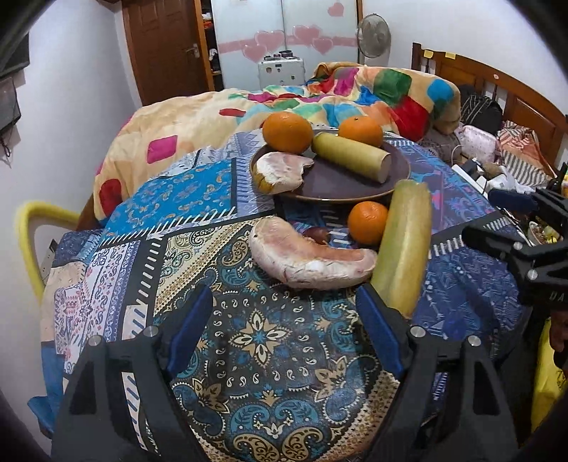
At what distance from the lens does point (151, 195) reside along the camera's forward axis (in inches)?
10.46

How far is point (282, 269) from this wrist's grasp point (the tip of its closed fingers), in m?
0.015

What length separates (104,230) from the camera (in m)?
0.237

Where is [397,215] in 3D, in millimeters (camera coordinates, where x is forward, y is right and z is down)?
(134, 76, -9)

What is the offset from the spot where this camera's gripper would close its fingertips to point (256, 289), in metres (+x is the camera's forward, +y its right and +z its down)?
(0.028, -0.021, 0.010)

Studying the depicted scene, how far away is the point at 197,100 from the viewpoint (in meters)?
0.746

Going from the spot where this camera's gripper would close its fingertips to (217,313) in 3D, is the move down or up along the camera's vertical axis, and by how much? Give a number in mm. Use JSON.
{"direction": "down", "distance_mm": 27}

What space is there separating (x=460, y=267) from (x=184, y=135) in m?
0.608

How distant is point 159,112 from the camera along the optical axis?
567mm

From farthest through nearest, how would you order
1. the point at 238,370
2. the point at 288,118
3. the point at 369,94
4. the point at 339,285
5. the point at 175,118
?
the point at 369,94
the point at 175,118
the point at 288,118
the point at 339,285
the point at 238,370

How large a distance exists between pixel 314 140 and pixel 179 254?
21.1cm

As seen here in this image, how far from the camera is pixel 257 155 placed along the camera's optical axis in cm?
27.6

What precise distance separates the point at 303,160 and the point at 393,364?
0.231 meters

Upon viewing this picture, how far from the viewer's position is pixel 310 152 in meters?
0.295

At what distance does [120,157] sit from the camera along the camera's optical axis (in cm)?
48.9

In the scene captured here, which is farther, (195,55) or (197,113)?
(195,55)

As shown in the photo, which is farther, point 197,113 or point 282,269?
point 197,113

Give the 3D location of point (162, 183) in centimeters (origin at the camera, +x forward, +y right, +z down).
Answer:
(28.1, -18.0, -6.8)

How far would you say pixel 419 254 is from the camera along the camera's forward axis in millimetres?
115

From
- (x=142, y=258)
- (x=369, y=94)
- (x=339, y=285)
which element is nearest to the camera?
(x=339, y=285)

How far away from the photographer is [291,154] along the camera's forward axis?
25.7cm

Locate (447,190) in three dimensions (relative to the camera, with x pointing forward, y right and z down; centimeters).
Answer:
(22.0, 20.9, -5.0)

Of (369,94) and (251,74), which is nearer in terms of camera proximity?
(369,94)

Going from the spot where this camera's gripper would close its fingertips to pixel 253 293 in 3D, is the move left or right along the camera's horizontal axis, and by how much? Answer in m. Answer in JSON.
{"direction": "left", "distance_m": 0.023}

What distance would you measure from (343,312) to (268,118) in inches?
9.42

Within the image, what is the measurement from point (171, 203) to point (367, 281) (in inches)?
9.33

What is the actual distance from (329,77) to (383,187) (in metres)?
0.990
